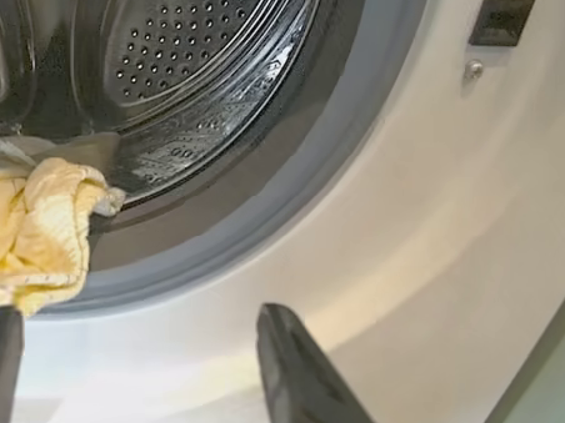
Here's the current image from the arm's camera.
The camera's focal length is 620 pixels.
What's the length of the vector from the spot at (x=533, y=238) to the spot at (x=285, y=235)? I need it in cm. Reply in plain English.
The spot at (x=533, y=238) and the spot at (x=285, y=235) are 12.7 centimetres apart.
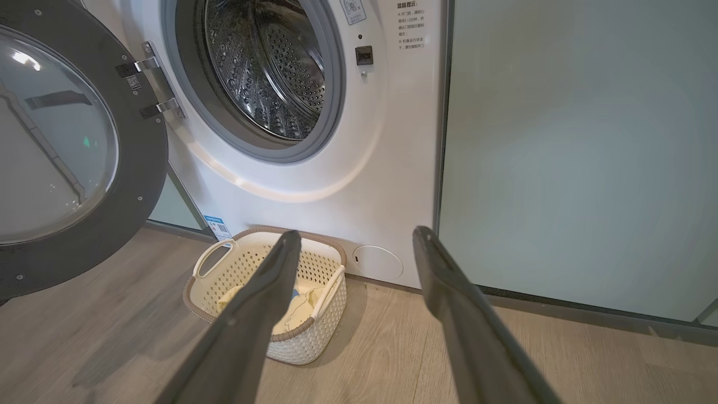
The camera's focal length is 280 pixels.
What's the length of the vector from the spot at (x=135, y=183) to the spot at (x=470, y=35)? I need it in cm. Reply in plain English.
The spot at (x=135, y=183) and the spot at (x=470, y=35) are 58.3 centimetres apart.
